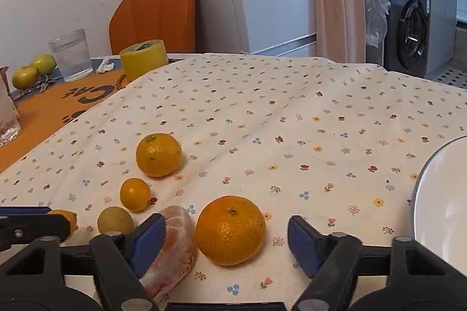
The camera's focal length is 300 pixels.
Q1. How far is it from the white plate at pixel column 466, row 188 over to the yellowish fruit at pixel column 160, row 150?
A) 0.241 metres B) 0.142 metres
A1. A

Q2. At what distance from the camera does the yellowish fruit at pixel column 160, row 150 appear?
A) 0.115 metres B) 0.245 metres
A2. B

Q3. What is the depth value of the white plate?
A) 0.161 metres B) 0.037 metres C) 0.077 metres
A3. A

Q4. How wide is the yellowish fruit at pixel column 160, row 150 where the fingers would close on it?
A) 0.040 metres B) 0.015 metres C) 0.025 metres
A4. A

